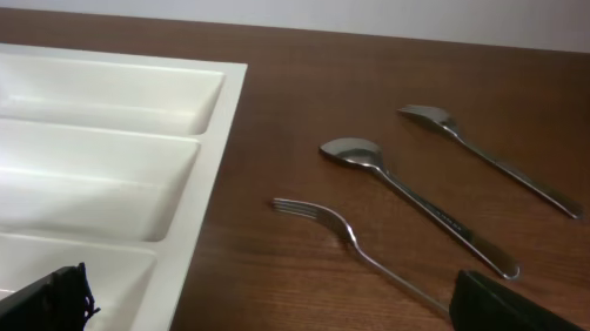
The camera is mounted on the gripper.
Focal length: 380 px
(1) From this vantage point, how far off is the spot at pixel <113, 261> (mm)?
Solution: 218 millimetres
(2) Depth reading at the spot at pixel <99, 169> (mm)?
Solution: 308 millimetres
(3) Taking depth into account, what's the distance between the spot at pixel <99, 169> and the spot at pixel <236, 81> (mm)?
Solution: 145 millimetres
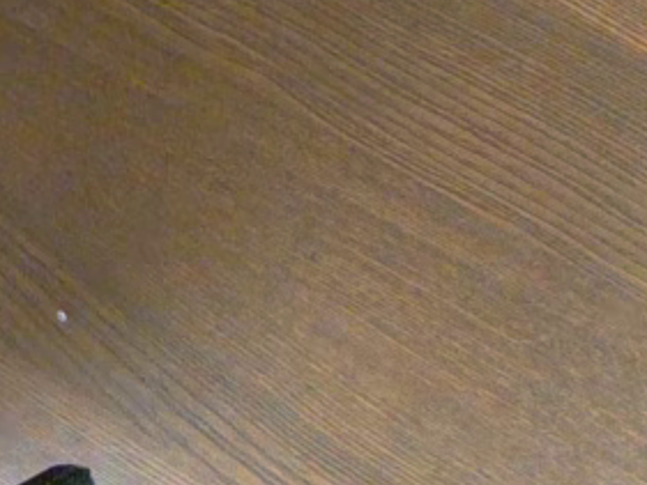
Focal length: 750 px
(4) From this vantage point, how far off is the spot at pixel <95, 316> (mm)?
Solution: 390 millimetres
(5) Depth reading at the spot at pixel <240, 352> (mm)?
Solution: 370 millimetres
(6) Taking depth into account, what's the distance between the spot at pixel <240, 352> and the spot at pixel <28, 286> (mm)?
Solution: 113 millimetres
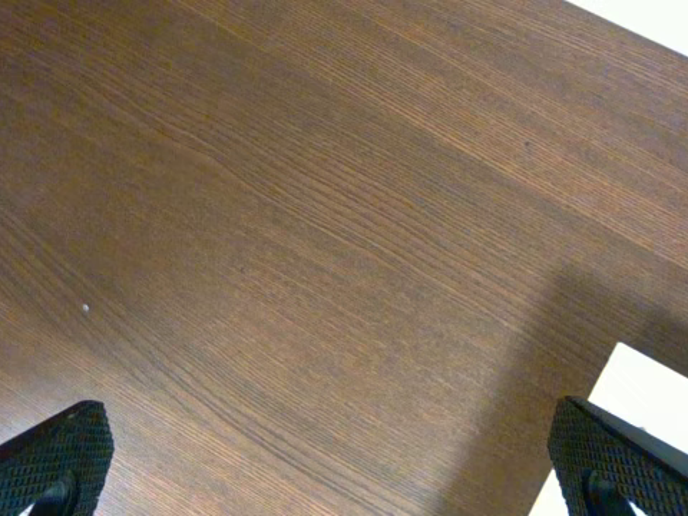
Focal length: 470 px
(7) From this vantage point, how far off is the spot at pixel <552, 341> (mm)?
Solution: 342 millimetres
(8) Depth reading at the spot at pixel <353, 273> (mm)?
Solution: 354 millimetres
(9) Taking depth into account, what's the distance between the spot at pixel <116, 207> and the spot at pixel <556, 221> (mm)?
Solution: 342 millimetres
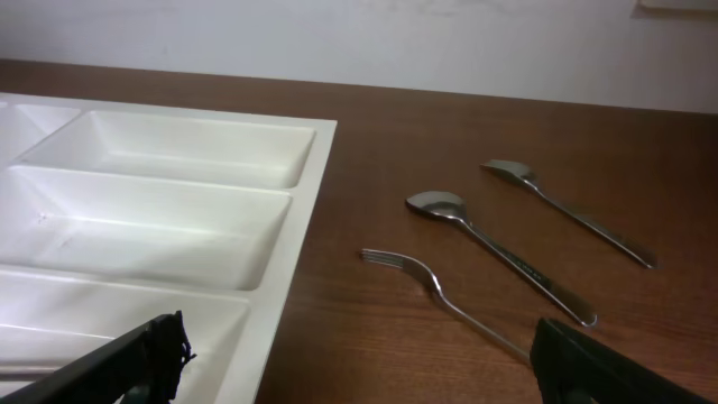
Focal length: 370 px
(10) From this vantage point, how far off is the spot at pixel <522, 374> (mm)?
Solution: 239 millimetres
(11) Depth reading at the spot at pixel <397, 107> (mm)?
Solution: 537 millimetres
(12) Taking depth into account, what's the distance between the spot at pixel <397, 107> and the spot at pixel <100, 30> (mm)?
Solution: 484 millimetres
